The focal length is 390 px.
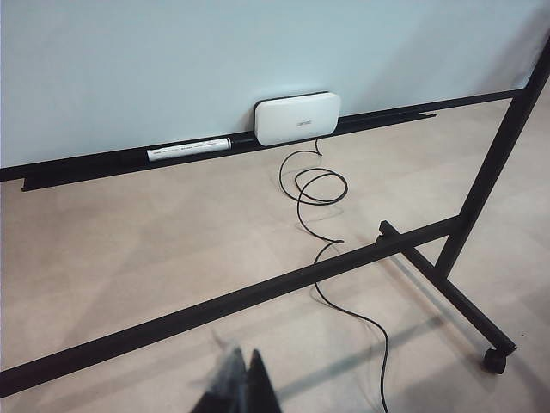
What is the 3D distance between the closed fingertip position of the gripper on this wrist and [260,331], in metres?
1.040

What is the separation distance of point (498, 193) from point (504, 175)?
174 mm

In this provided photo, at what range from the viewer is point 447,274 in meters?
1.140

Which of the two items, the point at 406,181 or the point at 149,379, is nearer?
the point at 149,379

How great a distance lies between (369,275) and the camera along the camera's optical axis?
1276 millimetres

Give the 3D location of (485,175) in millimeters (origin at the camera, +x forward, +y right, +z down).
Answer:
(937, 486, -75)

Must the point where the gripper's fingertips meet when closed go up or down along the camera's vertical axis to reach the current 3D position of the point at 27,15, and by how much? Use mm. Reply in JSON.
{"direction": "up", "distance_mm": 216}

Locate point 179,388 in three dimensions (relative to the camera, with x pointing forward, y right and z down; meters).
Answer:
(0.950, -0.250, 0.438)

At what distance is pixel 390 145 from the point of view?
1.994 m

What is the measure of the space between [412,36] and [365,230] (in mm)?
940

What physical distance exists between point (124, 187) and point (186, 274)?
54.8 cm

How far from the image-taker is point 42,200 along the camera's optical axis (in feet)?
4.772

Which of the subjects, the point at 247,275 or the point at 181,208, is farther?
the point at 181,208

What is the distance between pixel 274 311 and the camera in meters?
1.143

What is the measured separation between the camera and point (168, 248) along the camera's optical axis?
4.306ft

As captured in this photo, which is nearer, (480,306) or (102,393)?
(102,393)

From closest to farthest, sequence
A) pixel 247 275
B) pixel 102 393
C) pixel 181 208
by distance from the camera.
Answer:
pixel 102 393
pixel 247 275
pixel 181 208

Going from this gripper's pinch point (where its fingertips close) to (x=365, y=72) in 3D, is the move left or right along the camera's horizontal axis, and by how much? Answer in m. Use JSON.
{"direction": "right", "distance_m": 0.132}

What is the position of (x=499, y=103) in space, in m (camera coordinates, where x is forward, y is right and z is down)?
(2.558, 1.417, -0.676)

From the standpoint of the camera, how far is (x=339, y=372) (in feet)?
3.313

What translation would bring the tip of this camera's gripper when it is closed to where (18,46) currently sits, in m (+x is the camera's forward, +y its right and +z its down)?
(0.277, -0.242, -0.192)

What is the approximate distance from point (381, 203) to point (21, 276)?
1272 millimetres

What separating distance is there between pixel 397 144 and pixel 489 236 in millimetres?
717

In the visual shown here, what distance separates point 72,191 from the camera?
1510 millimetres

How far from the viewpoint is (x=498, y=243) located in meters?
1.451

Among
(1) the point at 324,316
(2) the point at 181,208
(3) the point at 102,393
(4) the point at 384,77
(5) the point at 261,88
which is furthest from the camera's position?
(2) the point at 181,208

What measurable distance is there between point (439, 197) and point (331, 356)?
0.924 metres
